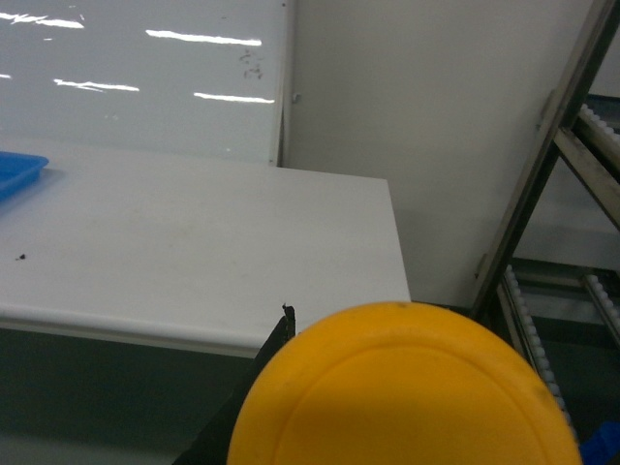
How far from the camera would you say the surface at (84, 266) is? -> Approx. 53.0 cm.
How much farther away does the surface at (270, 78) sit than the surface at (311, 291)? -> Approx. 29.0 cm.
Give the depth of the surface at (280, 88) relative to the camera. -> Approx. 82.8 cm.
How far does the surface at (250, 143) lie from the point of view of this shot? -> Approx. 86.5 cm.
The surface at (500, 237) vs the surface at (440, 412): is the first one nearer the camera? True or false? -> False.
